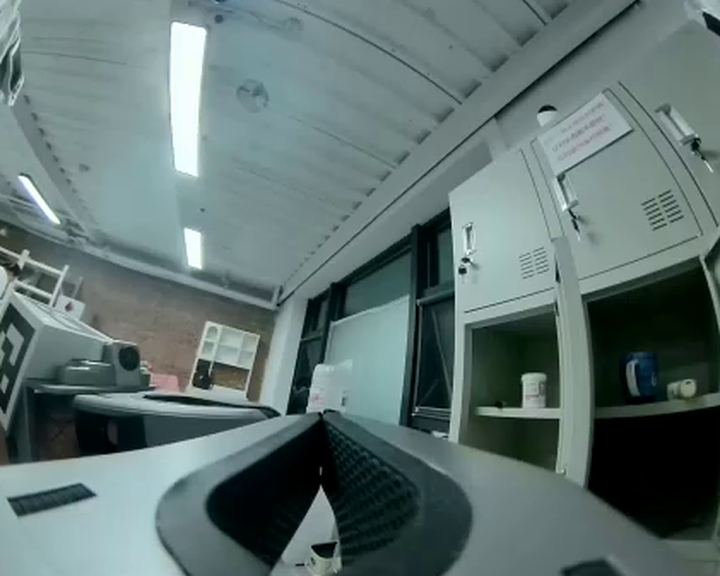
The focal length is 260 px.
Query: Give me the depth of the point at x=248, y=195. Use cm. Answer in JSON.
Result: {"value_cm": 239.0}
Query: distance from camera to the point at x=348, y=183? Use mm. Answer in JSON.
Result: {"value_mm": 2229}
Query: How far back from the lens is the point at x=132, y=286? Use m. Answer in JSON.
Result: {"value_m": 3.335}
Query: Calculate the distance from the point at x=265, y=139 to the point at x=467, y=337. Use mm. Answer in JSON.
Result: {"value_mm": 1994}
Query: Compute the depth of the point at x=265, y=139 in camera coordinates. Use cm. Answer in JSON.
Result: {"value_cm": 177.8}
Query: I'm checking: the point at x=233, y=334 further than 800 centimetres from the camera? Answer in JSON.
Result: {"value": false}
